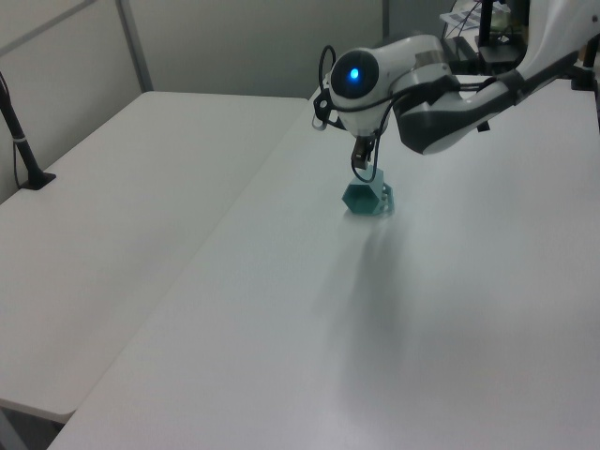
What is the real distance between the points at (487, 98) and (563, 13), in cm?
14.1
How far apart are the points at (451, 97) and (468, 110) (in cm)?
3.1
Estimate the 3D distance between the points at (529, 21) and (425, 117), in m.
0.193
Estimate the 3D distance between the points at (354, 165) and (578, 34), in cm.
44.6
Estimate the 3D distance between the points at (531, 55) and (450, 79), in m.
0.111
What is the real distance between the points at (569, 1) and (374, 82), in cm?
27.1
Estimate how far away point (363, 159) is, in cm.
103.9
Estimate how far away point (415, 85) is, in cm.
81.7
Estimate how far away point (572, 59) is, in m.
0.773
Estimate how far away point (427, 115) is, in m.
0.808
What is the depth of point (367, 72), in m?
0.796
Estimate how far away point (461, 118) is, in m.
0.804
